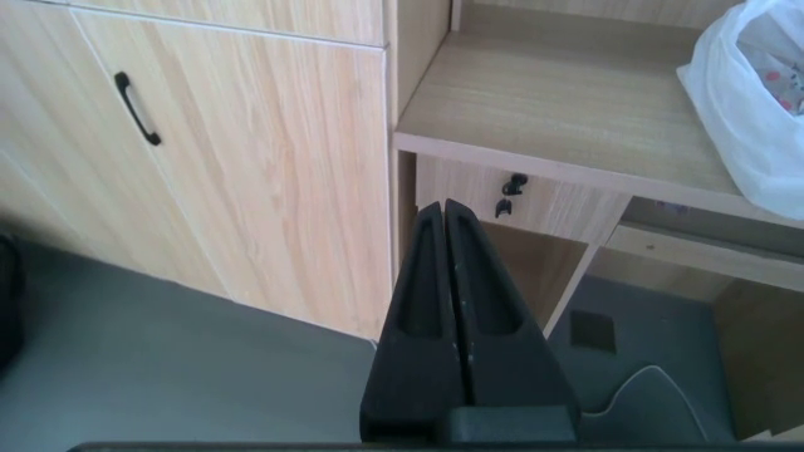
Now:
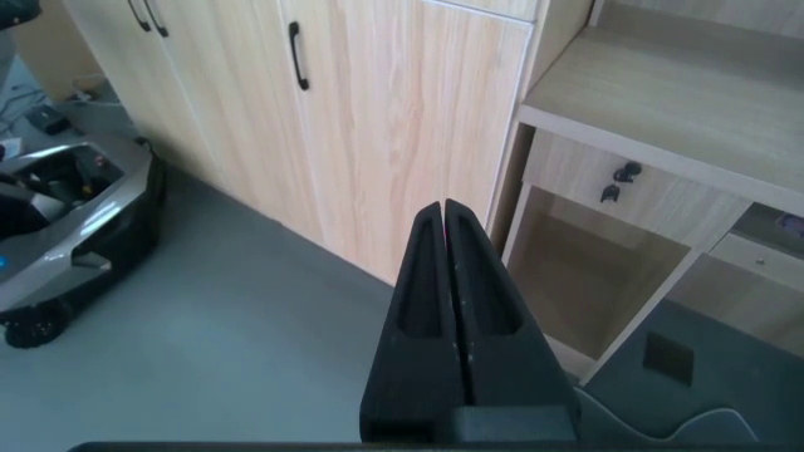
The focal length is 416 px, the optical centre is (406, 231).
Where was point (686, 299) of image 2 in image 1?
[596, 271]
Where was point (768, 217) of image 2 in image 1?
[648, 204]
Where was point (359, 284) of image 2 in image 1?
[278, 330]
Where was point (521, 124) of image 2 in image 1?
[401, 152]
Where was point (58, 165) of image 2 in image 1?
out of view
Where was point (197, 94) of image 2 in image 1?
[30, 162]
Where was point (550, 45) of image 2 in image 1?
[413, 64]
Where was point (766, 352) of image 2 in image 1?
[670, 303]
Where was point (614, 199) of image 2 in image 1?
[509, 211]
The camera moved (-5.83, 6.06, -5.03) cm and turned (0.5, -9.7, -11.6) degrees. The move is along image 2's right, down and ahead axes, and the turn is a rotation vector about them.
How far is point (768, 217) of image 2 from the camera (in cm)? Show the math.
Match in image 1: (648, 204)
Lens distortion: small
Corrected for the turn = (648, 204) rotated by (-0.5, 9.7, 11.6) degrees = (753, 268)
Shift in y = 268 − 217 = 51 px
Pixels from centre = 268 − 231 = 37 px
Depth = (focal length × move down − pixels from centre × move ahead) / shift = (416 × 6.06 − 37 × (-5.03)) / 51 = (2520.96 − (-186.11)) / 51 = 2707.07 / 51 = 53.1 cm
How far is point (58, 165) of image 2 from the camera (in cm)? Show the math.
Match in image 1: out of view, so can't triangulate
Depth by eye ≈ 106.5 cm
